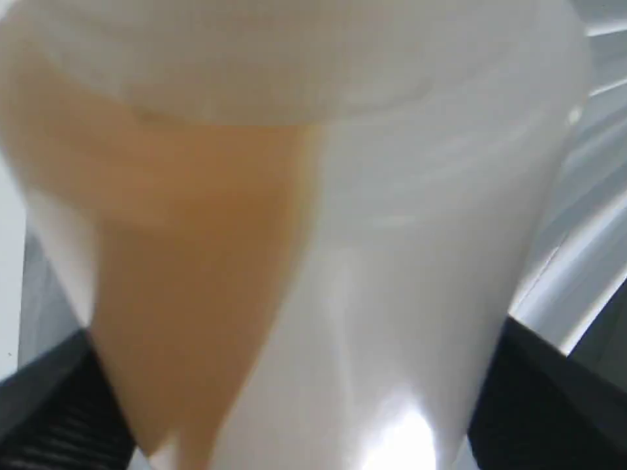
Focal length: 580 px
Range to the surface at column 29, row 256, in mm? roughly 470 mm
dist the surface at column 29, row 256 to the surface at column 553, row 299, in mm? roughly 983 mm
Of the surface at column 566, row 198 and the surface at column 113, row 410, which has the smaller depth? the surface at column 113, row 410
How far back from the lens is the surface at column 565, row 288, in mm? roughly 1131 mm
Find the distance between the surface at column 90, row 384 and the camera. (Unit: mm) roughly 89 mm
what depth is the surface at column 570, row 249 at
(Unit: mm) roughly 1060 mm
What distance separates the surface at column 90, row 384 from the surface at column 565, row 288, in mm? roughly 1163 mm
